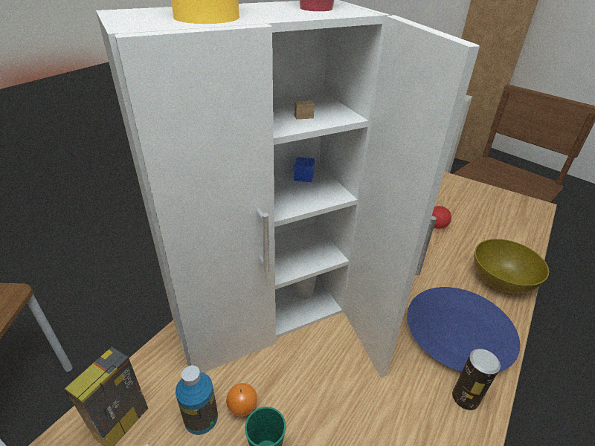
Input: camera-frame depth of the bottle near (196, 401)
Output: approx. 67.6 centimetres
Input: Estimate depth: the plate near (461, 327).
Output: approx. 94.6 centimetres
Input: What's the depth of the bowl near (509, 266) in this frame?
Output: approx. 110.8 centimetres
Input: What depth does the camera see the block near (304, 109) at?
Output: approx. 66.8 centimetres
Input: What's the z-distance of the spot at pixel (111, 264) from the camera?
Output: approx. 209.3 centimetres
